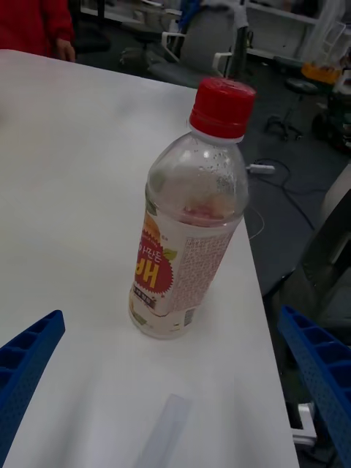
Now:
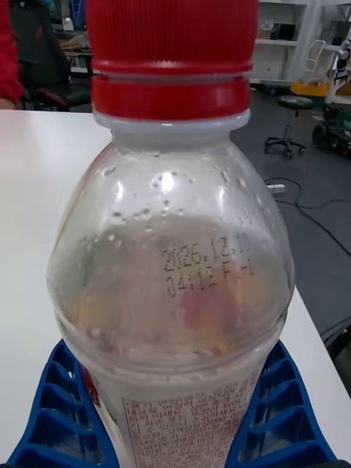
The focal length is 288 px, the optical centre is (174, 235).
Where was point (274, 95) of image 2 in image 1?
[284, 74]
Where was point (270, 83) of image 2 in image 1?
[282, 61]
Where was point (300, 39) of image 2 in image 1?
[322, 17]
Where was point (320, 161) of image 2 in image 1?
[314, 150]
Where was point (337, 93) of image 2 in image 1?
[345, 84]
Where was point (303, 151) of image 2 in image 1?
[300, 138]
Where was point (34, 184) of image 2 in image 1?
[57, 130]
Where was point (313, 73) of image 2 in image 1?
[327, 57]
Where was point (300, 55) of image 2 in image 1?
[317, 36]
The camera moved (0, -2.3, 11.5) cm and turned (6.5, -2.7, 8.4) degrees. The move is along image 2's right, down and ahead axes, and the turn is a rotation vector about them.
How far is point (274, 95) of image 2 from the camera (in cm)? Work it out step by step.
Match in image 1: (284, 74)
Lens distortion: small
With the camera's turn undone = (284, 74) rotated by (-6.5, 2.7, -8.4) degrees = (271, 98)
Disparity in x = 271 - 274 = -3 px, too small to triangulate
Depth ~ 482.3 cm
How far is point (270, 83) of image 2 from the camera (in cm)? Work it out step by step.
Match in image 1: (282, 61)
Lens distortion: small
With the camera's turn undone = (282, 61) rotated by (-6.5, 2.7, -8.4) degrees = (267, 87)
Disparity in y = 87 - 83 = 4 px, too small to triangulate
Depth ~ 464.0 cm
